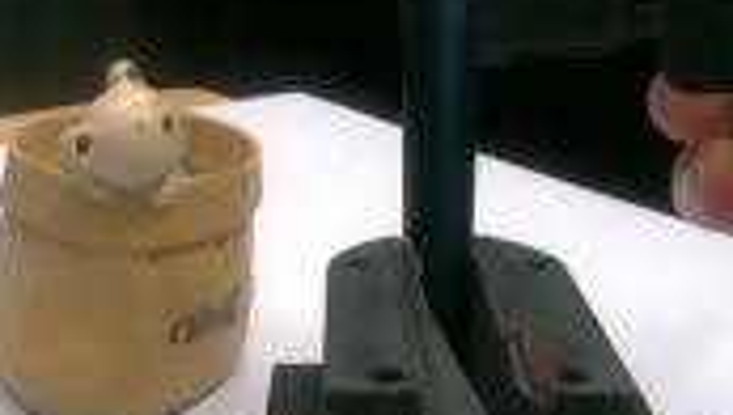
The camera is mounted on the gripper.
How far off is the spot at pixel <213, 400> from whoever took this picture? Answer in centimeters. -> about 29.2 cm
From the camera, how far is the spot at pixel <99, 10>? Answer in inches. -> about 87.1 in
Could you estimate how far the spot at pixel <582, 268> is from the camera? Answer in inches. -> about 17.0 in
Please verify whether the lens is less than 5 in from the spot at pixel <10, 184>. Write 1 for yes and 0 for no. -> 0
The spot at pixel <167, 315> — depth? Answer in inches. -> about 10.2 in
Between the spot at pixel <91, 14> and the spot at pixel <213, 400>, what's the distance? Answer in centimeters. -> about 205.8 cm
